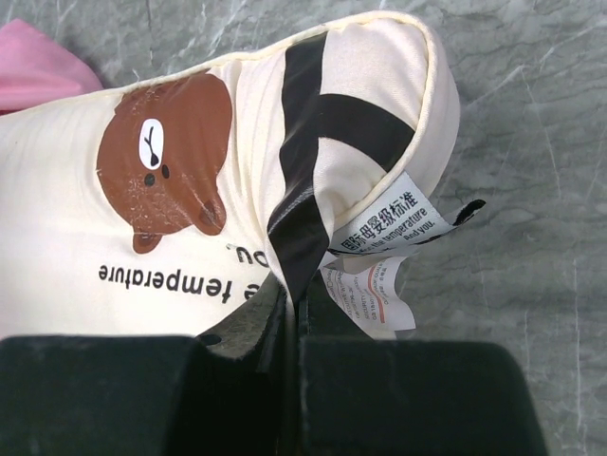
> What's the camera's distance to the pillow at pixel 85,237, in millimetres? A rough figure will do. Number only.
200
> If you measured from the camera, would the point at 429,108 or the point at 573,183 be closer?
point at 429,108
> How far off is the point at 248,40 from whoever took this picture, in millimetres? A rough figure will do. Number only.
252
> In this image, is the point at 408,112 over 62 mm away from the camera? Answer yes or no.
yes
